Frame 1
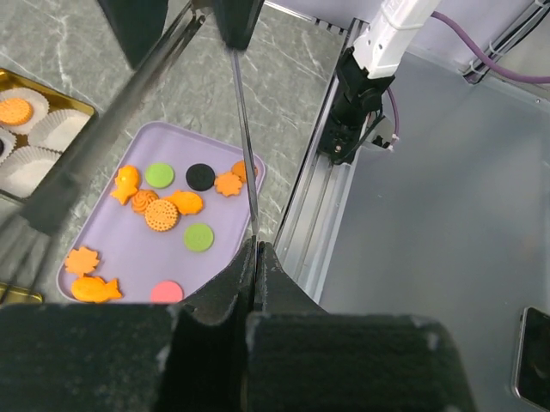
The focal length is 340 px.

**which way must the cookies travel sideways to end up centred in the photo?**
right

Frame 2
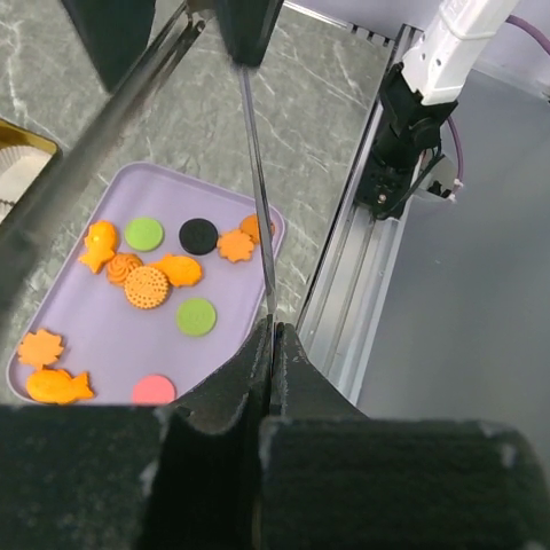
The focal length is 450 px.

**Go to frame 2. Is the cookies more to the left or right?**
left

